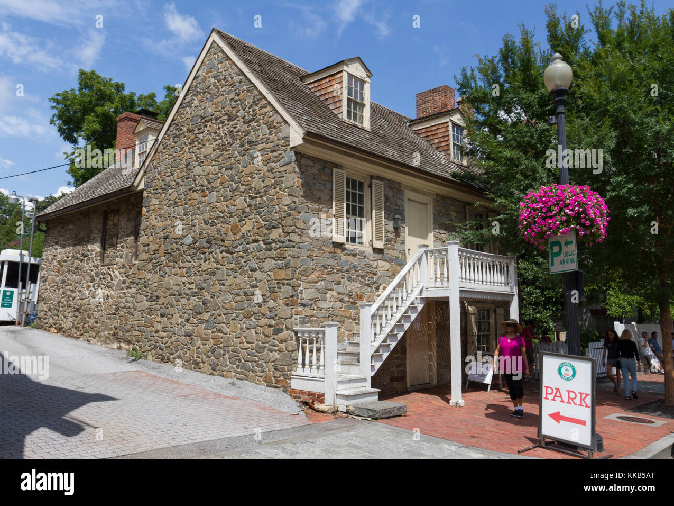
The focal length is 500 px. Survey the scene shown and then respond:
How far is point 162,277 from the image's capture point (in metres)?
13.3

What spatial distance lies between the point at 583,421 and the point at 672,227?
5781 millimetres

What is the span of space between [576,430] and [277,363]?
5490 millimetres

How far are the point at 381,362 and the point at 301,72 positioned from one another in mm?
8981

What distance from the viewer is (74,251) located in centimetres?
1736

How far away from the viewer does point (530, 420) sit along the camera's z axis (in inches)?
350

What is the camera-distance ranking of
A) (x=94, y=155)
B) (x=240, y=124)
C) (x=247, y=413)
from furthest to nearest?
(x=94, y=155), (x=240, y=124), (x=247, y=413)

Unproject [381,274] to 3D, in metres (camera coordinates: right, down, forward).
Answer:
(1.05, 0.52, 11.69)

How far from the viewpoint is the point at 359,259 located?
11.2 meters

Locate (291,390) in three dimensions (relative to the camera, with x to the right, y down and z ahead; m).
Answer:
(-0.88, 2.63, 9.50)

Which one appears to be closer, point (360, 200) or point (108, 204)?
point (360, 200)

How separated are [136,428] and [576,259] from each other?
6638 millimetres

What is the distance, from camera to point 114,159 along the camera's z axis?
2291 centimetres

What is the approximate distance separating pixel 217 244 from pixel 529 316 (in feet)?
34.0

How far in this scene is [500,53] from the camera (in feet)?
44.1

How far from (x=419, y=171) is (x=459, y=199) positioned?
2591 millimetres

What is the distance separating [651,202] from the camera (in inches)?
400

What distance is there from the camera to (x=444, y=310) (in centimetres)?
1367

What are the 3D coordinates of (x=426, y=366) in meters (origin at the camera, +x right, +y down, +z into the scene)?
(2.36, 2.98, 13.11)

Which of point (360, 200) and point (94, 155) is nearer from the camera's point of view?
point (360, 200)

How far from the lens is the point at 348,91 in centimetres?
1262

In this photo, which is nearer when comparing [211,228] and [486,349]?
[211,228]

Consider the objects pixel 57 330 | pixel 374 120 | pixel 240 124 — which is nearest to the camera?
pixel 240 124
